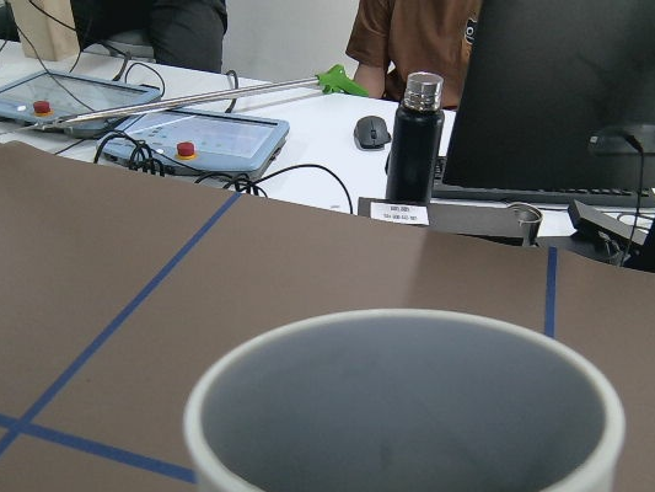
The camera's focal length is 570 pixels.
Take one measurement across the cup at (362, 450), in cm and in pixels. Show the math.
Physical size: about 8.4 cm
Opposite edges: (189, 450), (619, 450)
Size in the image = 619 - 189 = 430 px
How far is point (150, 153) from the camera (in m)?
0.885
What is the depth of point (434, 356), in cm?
15.4
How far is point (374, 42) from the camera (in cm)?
158.6
